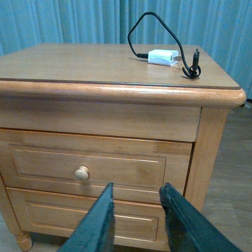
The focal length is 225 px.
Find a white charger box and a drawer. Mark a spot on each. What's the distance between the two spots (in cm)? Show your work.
White charger box: pixel (163, 56), depth ≈ 40.3 cm
Drawer: pixel (87, 166), depth ≈ 41.2 cm
Gap in the image plane ≈ 24.2 cm
Depth gap = 41.2 - 40.3 = 0.9 cm
Total distance = √(gap in the image plane² + depth gap²) = √(24.2² + 0.9²) = 24.2 cm
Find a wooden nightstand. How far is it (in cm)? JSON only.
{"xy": [205, 146], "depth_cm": 34.9}
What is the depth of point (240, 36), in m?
1.277
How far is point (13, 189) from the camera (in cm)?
47.6
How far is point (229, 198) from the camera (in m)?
0.787
